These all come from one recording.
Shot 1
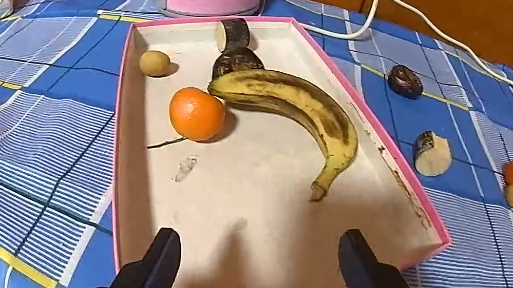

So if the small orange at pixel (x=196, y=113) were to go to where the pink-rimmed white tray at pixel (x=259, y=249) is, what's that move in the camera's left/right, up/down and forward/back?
right: 0.042 metres / down: 0.083 metres / back: 0.030 metres
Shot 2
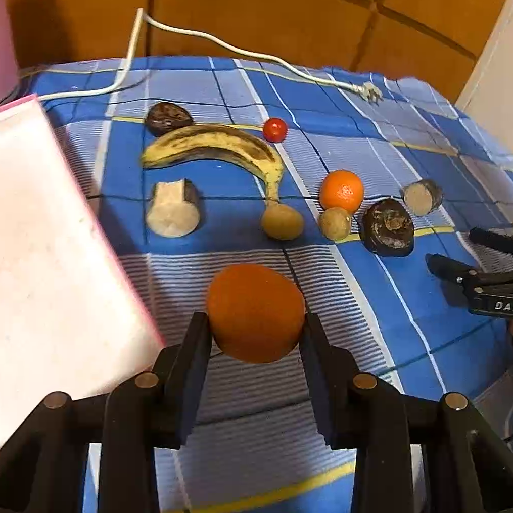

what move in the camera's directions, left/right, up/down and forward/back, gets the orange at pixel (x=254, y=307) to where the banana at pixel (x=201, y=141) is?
left: 0.043 metres / up: 0.105 metres / forward: 0.137 metres
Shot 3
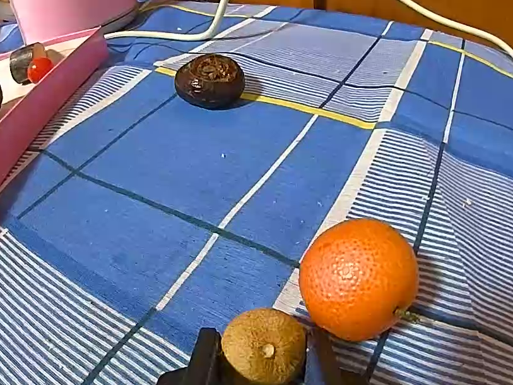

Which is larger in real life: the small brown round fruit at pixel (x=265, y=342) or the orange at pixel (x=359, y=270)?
the orange
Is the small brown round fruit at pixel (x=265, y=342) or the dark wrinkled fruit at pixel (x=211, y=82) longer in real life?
the dark wrinkled fruit
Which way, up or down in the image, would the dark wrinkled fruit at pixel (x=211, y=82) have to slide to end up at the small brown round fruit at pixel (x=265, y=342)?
down
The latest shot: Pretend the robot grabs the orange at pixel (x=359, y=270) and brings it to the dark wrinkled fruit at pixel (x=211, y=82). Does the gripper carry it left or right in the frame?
left
